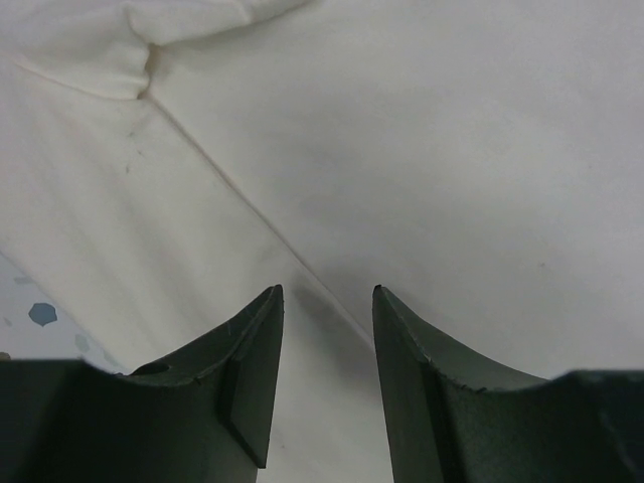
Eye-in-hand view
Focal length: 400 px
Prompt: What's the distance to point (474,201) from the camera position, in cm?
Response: About 15 cm

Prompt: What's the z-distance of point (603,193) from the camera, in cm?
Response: About 14 cm

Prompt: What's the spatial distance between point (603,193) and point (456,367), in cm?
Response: About 11 cm

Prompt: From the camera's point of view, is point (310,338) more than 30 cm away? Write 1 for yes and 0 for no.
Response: 0

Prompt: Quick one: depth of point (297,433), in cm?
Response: About 19 cm

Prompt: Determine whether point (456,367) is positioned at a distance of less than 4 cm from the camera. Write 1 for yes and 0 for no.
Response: 0

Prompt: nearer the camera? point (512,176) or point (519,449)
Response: Point (519,449)

